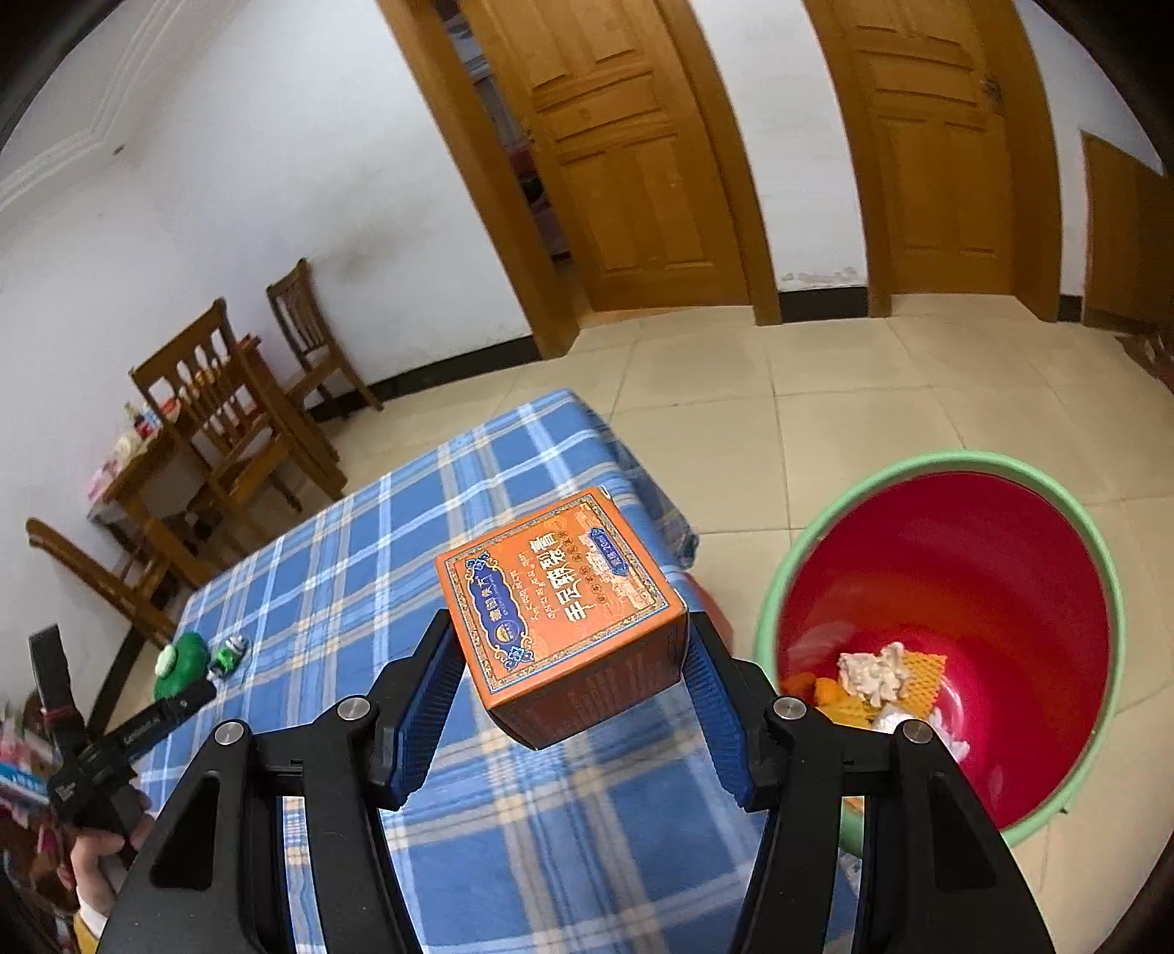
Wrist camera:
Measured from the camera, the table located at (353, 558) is 13.6in away.
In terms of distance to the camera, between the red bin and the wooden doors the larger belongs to the wooden doors.
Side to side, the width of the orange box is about 1.9in.
